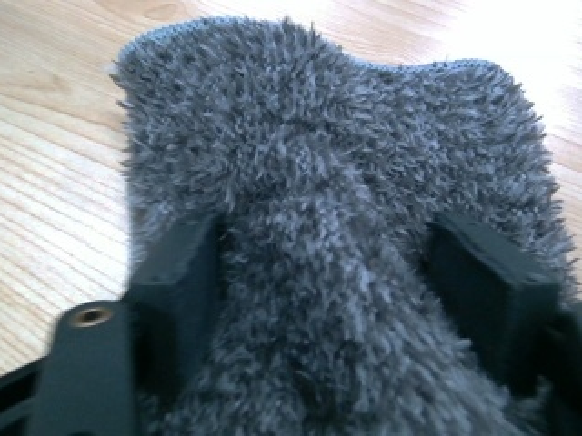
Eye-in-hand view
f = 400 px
How far does pixel (326, 111) lie from the point of view of this shot?

About 10.5 cm from the camera.

How far does the camera sit from the cloth at pixel (317, 273)?

Close to 8.1 cm.

What's the camera's distance to pixel (439, 169)?

Its depth is about 10.2 cm.

How far back from the lens is pixel (346, 306)?

Roughly 7.8 cm from the viewpoint.

Pixel (331, 227): more than 4 cm from the lens or not? True or false?

true

